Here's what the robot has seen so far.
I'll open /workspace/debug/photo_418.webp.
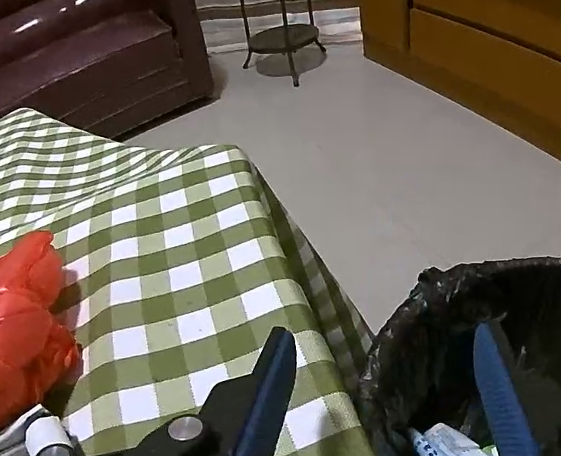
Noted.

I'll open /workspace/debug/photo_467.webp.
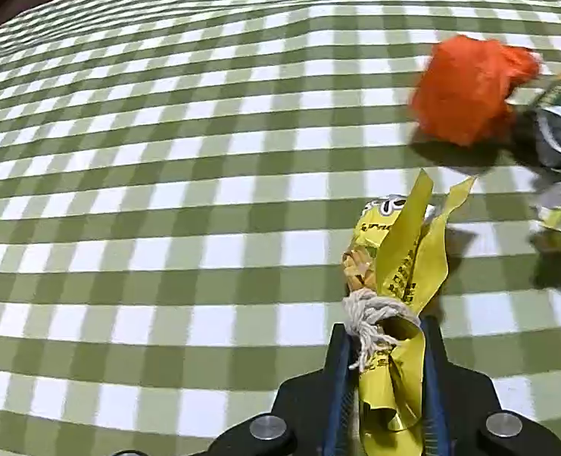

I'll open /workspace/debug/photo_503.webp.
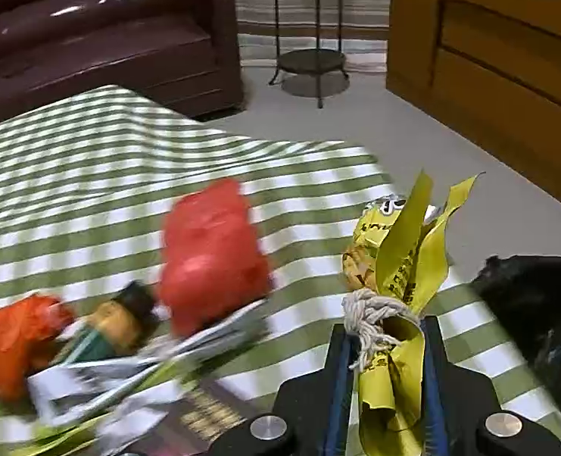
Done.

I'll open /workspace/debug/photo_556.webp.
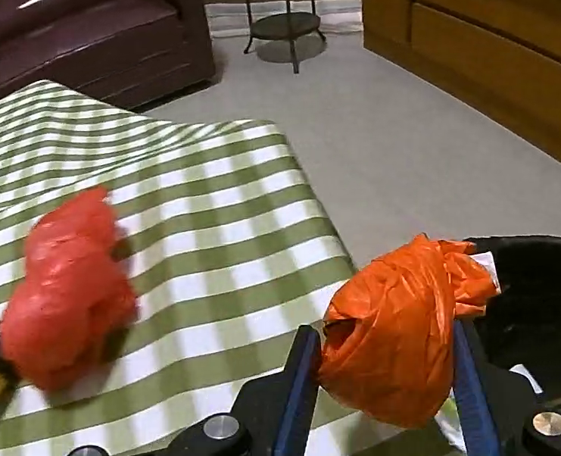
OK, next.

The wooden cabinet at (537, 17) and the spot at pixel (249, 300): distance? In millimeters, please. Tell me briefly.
I get 1127 millimetres.
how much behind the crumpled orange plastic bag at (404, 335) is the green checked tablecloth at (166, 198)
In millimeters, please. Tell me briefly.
My estimate is 155 millimetres.
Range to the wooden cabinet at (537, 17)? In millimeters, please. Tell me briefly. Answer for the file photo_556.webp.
Looks like 941 millimetres.
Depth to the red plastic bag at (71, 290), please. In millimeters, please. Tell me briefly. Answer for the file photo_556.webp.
172 millimetres, roughly.
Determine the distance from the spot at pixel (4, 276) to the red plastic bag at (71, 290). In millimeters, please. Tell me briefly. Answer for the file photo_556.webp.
100 millimetres
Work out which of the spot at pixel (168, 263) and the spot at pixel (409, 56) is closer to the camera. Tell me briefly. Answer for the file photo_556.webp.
The closer one is the spot at pixel (168, 263).
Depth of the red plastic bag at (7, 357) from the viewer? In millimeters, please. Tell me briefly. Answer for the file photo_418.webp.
The red plastic bag at (7, 357) sits about 148 millimetres away.
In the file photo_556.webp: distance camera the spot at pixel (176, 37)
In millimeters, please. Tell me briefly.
About 1531 millimetres from the camera.
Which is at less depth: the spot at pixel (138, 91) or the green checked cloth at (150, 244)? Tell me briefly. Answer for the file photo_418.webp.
The green checked cloth at (150, 244) is nearer.
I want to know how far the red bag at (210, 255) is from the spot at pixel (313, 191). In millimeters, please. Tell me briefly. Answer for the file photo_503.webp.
About 114 millimetres apart.
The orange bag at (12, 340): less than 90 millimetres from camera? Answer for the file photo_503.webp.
no
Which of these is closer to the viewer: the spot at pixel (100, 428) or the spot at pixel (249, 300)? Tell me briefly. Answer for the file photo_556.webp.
Should be the spot at pixel (100, 428).
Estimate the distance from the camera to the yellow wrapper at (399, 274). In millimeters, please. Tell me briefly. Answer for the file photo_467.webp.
The camera is 119 millimetres from the yellow wrapper at (399, 274).
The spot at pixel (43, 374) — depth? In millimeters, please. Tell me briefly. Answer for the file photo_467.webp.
The camera is 142 millimetres from the spot at pixel (43, 374).
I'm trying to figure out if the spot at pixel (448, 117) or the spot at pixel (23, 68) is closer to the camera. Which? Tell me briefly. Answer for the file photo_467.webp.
That's the spot at pixel (448, 117).
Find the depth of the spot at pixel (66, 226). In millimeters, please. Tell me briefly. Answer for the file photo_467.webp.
Close to 186 millimetres.
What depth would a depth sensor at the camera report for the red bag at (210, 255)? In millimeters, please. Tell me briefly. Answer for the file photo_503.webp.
Maybe 209 millimetres.
